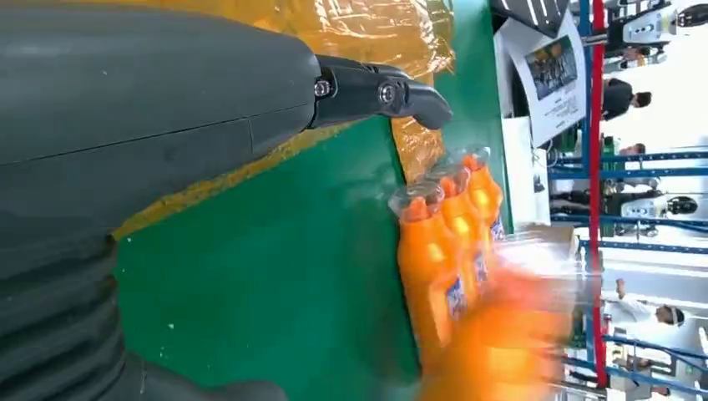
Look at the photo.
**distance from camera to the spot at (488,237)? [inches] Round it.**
About 20 inches

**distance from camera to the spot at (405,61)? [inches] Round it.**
About 16 inches

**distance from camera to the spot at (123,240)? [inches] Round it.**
About 7 inches

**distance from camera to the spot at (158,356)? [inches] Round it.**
About 8 inches

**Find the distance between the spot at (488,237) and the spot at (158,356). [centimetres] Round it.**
About 42 centimetres

